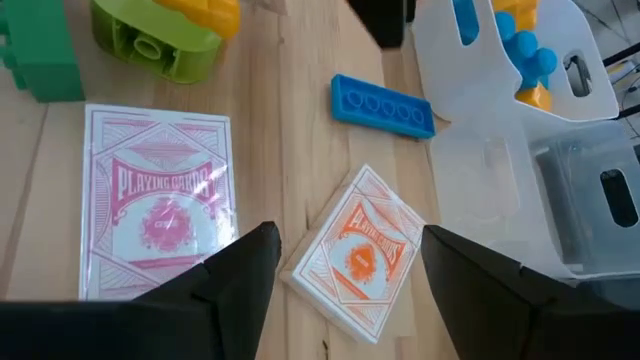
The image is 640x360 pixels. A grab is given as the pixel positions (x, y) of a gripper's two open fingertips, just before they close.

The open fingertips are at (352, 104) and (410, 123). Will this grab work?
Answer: No

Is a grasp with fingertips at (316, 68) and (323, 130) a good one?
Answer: No

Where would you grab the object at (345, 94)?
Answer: [[378, 82], [388, 148]]

